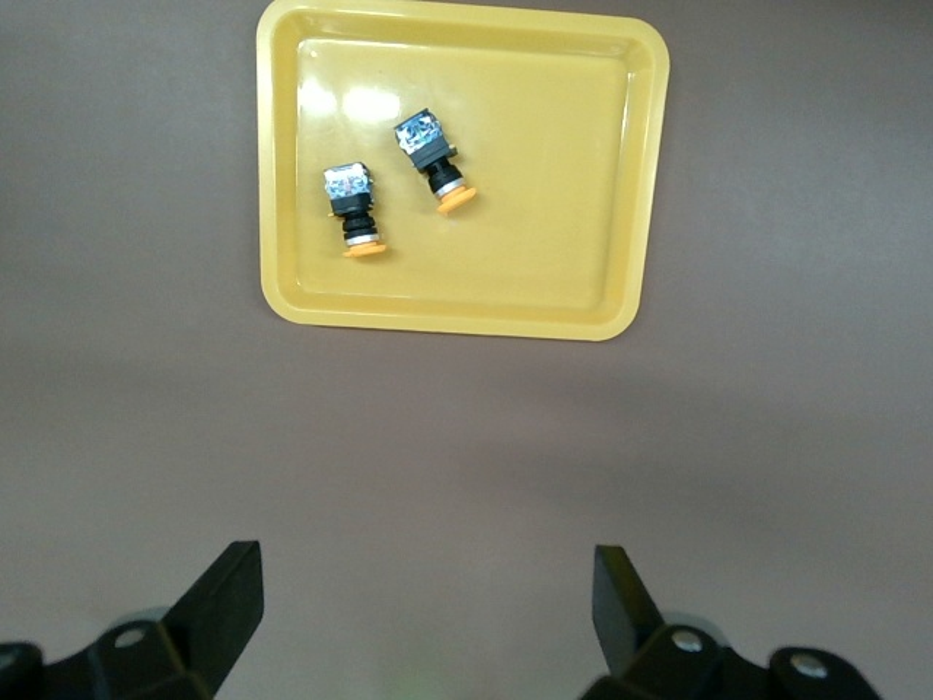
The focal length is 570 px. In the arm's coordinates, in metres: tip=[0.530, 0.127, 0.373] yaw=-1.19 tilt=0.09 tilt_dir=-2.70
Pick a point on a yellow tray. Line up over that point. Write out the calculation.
Yellow tray: pixel (293, 298)
Spot straight below the gripper: (452, 335)
Error right in the picture ≈ -0.141 m
Error up in the picture ≈ 0.039 m
Picture right, in the arm's axes = (cos(yaw), sin(yaw)) = (cos(-1.19), sin(-1.19)) = (0.372, -0.928)
Picture up, in the arm's axes = (-sin(yaw), cos(yaw)) = (0.928, 0.372)
Move = error right × picture right + error up × picture up = -0.141 × (0.372, -0.928) + 0.039 × (0.928, 0.372) = (-0.016, 0.145) m
Target = tip + move = (0.530, 0.127) + (-0.016, 0.145) = (0.514, 0.272) m
Distance to move = √((-0.016)² + 0.145²) = 0.146 m
Already lined up (within 0.02 m)? 0.146 ≥ 0.02, so no
